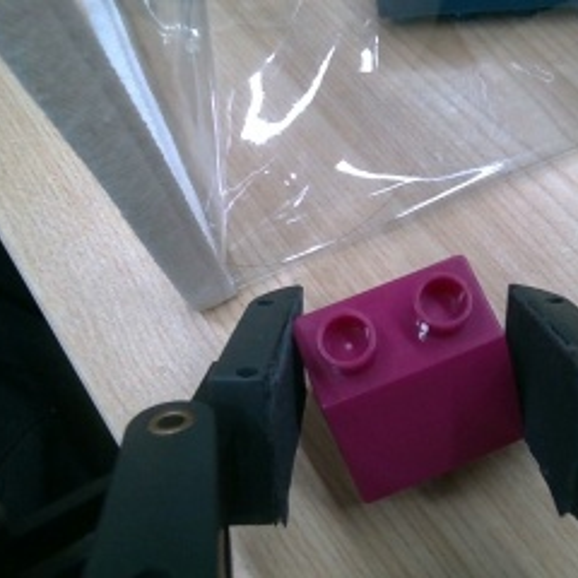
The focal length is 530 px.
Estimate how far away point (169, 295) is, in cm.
12.0
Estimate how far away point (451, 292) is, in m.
0.08
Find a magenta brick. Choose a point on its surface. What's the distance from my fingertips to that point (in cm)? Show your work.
Where the fingertips would meet: pixel (401, 319), depth ≈ 11.2 cm
Magenta brick: pixel (400, 345), depth ≈ 8.0 cm
Forward = object depth - fingertip depth = 8.0 - 11.2 = -3.2 cm
Right of the fingertips ≈ -0.3 cm
Down from the fingertips ≈ 0.2 cm
Total distance = √(forward² + right² + down²) = √((-3.2)² + (-0.3)² + 0.2²) = 3.2 cm
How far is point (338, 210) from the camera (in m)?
0.12
